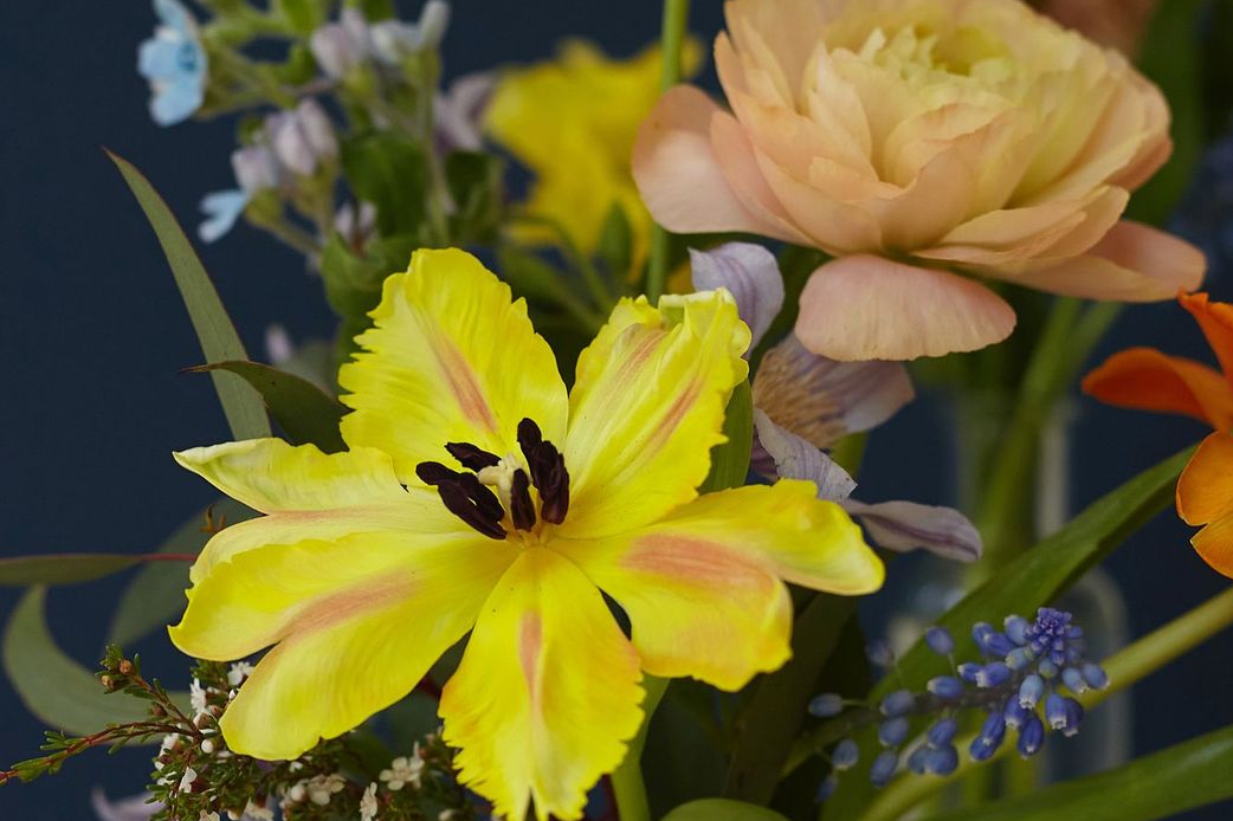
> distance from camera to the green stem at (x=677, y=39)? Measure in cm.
58.1 centimetres
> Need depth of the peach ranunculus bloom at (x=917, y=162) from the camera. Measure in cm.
53.3 centimetres
